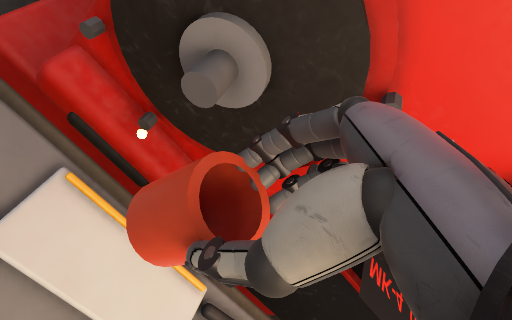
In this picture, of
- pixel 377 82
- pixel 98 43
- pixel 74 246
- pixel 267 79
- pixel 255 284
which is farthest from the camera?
pixel 98 43

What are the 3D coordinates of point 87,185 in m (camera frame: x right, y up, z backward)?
(-0.218, -0.033, -0.412)

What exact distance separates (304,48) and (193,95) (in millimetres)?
206

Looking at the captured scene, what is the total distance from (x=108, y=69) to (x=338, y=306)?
1.008 meters

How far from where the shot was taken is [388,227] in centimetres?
7.0

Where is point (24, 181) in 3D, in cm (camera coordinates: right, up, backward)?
(-28.2, -2.6, -38.7)

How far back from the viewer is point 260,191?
169 mm

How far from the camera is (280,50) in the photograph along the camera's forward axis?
0.557m

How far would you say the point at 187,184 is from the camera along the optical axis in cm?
13.9

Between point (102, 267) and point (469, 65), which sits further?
point (469, 65)

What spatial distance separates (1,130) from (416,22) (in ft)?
1.976

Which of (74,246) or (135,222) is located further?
(74,246)

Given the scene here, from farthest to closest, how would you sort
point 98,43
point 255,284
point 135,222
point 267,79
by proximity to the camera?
point 98,43 → point 267,79 → point 135,222 → point 255,284

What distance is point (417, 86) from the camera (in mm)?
568

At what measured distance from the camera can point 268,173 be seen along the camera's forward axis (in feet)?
0.565

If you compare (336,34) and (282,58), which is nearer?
(336,34)

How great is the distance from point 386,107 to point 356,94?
0.486 m

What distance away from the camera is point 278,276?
3.57 inches

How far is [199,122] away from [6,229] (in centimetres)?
46.1

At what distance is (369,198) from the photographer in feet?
0.252

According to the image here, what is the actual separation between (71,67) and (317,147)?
82.1 centimetres

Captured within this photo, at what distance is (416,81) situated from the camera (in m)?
0.563

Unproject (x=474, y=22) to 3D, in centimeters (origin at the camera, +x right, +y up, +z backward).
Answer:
(32.6, 20.5, -47.5)
